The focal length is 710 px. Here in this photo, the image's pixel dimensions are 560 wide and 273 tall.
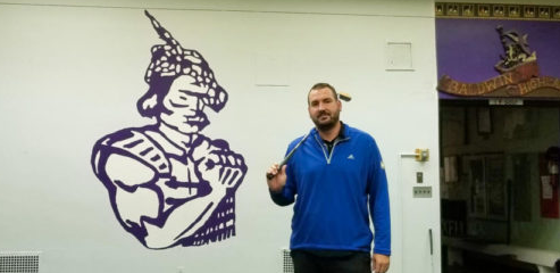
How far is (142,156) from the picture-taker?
6446 mm

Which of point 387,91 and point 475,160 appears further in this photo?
point 475,160

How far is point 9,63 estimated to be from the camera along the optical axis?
637 centimetres

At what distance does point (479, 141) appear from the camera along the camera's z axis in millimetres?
10119

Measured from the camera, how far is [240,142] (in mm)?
6574

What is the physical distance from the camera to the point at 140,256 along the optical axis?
6.38 meters

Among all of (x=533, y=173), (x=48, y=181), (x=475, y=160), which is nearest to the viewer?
(x=48, y=181)

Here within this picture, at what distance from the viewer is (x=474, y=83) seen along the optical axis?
6852 millimetres

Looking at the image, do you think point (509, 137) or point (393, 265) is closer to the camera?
point (393, 265)

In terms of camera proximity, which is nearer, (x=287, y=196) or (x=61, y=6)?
(x=287, y=196)

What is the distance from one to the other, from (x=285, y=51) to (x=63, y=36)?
2.02m

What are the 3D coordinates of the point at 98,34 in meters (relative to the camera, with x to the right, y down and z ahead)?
(-1.65, -0.92, 6.49)

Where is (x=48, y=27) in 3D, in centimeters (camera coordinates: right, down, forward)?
(-208, -97, 643)

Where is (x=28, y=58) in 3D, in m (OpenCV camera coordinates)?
(-2.24, -0.70, 6.40)

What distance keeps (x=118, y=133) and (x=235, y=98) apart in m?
1.11

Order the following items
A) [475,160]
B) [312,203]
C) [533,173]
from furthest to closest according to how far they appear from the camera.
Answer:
[475,160] → [533,173] → [312,203]

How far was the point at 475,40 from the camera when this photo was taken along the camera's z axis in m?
6.93

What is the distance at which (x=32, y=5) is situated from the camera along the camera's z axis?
6420mm

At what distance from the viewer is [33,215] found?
20.7ft

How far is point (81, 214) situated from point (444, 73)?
3638 mm

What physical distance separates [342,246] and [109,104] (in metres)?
3.85

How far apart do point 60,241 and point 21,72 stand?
1549 mm

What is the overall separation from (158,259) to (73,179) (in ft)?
3.44
